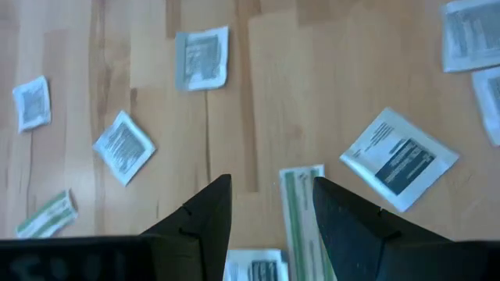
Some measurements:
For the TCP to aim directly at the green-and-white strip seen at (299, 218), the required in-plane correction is 3 centimetres right and 7 centimetres down.
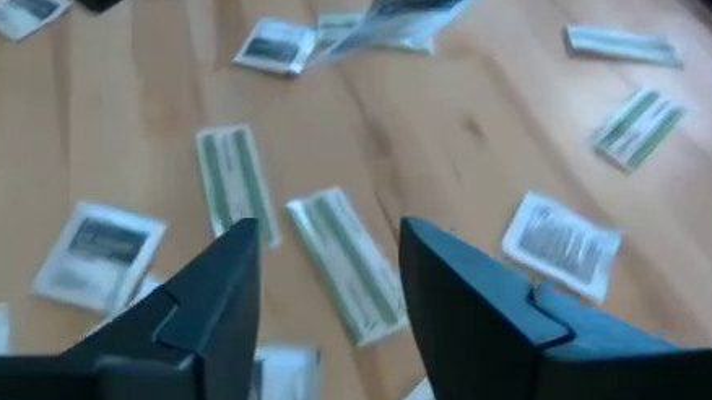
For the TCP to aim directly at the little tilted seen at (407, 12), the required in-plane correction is 3 centimetres right and 4 centimetres up.
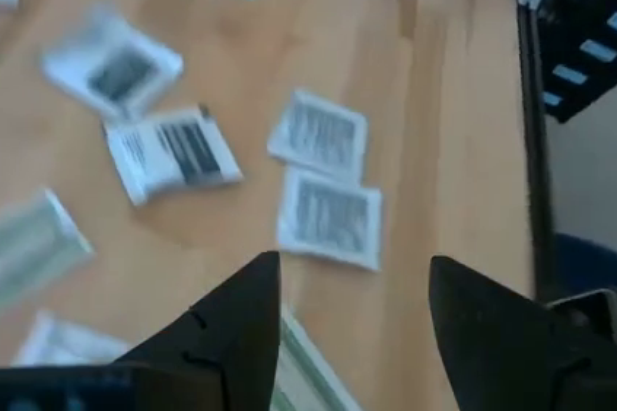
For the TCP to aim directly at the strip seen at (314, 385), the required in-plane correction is 1 centimetre left and 10 centimetres down.
